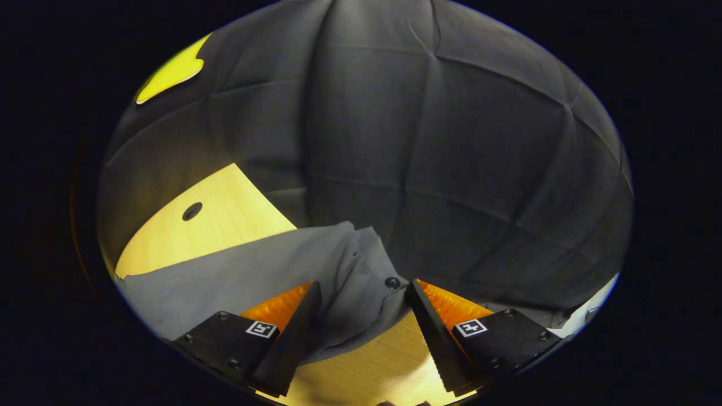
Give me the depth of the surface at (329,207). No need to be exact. ~0.58 metres
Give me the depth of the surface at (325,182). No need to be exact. ~0.53 metres
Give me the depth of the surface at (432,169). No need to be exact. ~0.40 metres
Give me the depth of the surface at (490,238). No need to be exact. ~0.42 metres
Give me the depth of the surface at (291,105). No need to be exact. ~0.38 metres
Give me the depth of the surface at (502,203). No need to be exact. ~0.36 metres
